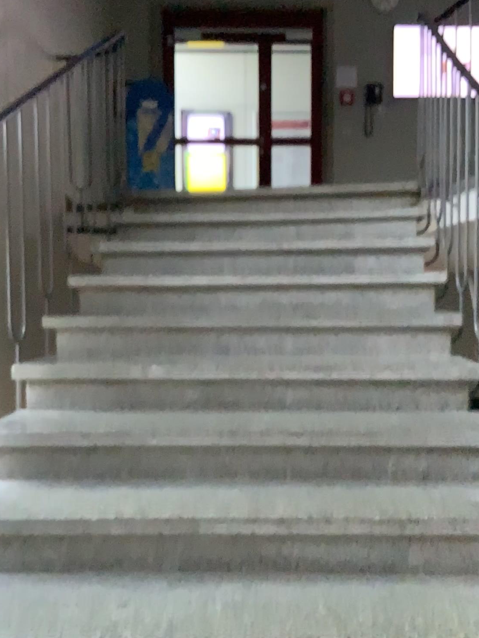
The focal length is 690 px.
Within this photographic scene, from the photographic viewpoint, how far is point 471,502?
188cm

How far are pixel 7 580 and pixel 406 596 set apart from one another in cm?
100

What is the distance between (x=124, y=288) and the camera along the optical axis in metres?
3.07

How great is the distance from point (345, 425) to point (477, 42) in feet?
7.68

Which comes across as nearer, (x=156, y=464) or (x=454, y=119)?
(x=156, y=464)

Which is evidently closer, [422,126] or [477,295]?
[477,295]

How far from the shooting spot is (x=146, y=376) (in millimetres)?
2436

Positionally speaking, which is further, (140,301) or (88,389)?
(140,301)

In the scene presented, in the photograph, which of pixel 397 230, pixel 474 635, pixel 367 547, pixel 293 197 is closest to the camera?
pixel 474 635

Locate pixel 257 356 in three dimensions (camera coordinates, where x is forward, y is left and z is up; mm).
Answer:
(2531, -65, -138)

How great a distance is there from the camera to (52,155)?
3.00 metres

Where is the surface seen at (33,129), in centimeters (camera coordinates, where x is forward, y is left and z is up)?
(316, 94, 86)

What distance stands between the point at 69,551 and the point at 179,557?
0.29 meters

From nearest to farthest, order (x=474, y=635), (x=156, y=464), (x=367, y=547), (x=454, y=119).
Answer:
(x=474, y=635) → (x=367, y=547) → (x=156, y=464) → (x=454, y=119)

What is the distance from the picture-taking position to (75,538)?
183 cm

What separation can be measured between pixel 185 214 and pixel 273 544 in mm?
2201

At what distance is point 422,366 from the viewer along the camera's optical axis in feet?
7.92

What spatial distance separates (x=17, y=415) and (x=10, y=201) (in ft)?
4.20

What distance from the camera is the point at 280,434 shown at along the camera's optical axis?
2136 mm

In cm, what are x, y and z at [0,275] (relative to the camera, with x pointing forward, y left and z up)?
(315, 108, 20)

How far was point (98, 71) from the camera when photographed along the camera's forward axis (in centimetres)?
356

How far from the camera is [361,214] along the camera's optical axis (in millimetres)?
3559

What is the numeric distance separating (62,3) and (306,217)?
7.17ft
